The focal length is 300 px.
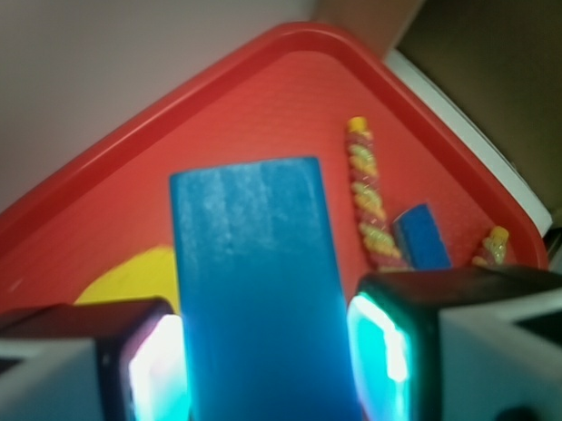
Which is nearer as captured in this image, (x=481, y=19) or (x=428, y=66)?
(x=481, y=19)

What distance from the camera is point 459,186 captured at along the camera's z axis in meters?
0.232

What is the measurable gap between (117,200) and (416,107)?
0.228 meters

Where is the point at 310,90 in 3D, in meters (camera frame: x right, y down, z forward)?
(0.023, -0.093, 0.232)

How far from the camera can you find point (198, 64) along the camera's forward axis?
210 mm

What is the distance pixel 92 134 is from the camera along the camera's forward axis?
0.193 metres

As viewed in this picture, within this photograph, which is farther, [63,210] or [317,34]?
[317,34]

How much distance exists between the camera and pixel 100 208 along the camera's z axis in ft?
0.637

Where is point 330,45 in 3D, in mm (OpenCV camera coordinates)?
(39, -131, 236)

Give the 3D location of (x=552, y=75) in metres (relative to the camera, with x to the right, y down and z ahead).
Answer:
(0.189, -0.093, 0.190)

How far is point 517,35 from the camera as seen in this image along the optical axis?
0.628ft

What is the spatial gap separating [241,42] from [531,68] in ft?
0.690

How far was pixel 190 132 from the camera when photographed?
0.699 ft

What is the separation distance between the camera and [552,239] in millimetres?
243

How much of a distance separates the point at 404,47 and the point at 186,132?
20.5 cm

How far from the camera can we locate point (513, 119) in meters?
0.233

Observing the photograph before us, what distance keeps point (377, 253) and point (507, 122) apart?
0.536ft

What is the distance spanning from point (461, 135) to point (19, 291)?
0.358 metres

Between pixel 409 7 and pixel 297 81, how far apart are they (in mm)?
90

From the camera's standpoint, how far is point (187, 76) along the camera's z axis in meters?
0.211

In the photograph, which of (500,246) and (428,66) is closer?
(500,246)
